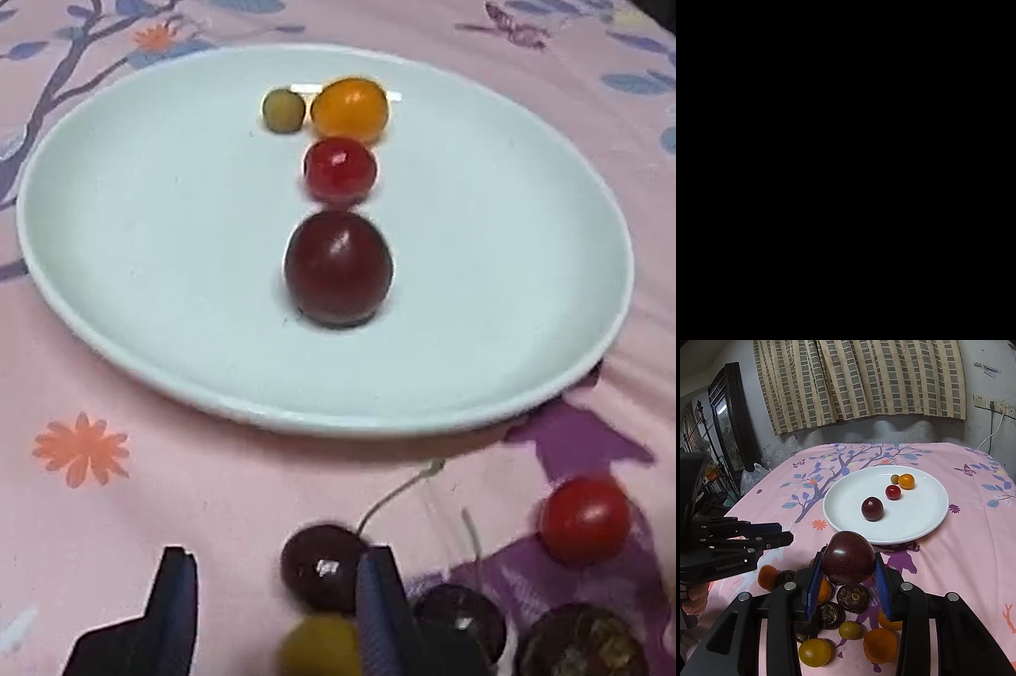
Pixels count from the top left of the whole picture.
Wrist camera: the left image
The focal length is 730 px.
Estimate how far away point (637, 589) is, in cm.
22.0
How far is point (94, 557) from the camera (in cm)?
21.5
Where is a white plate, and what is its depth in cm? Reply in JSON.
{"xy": [167, 277], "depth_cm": 28.9}
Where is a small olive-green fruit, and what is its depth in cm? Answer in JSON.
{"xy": [282, 109], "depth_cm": 34.7}
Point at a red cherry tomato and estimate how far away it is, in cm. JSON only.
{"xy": [341, 170], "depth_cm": 30.7}
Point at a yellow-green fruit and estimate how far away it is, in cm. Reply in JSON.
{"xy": [323, 658], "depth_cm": 18.2}
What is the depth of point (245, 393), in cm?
25.1
